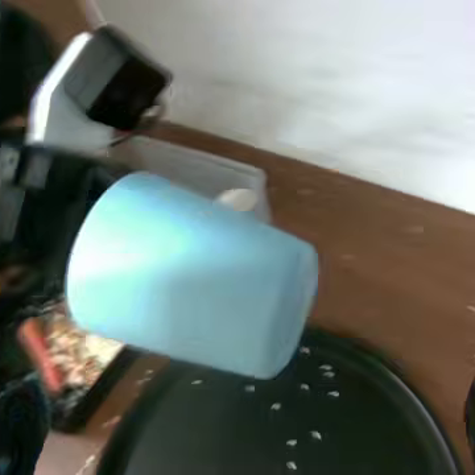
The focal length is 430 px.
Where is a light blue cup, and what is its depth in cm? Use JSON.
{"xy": [191, 279], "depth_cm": 15.4}
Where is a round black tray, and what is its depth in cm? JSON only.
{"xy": [329, 420], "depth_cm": 43.5}
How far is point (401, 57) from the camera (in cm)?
47.5
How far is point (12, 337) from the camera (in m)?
0.62
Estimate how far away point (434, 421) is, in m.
0.40
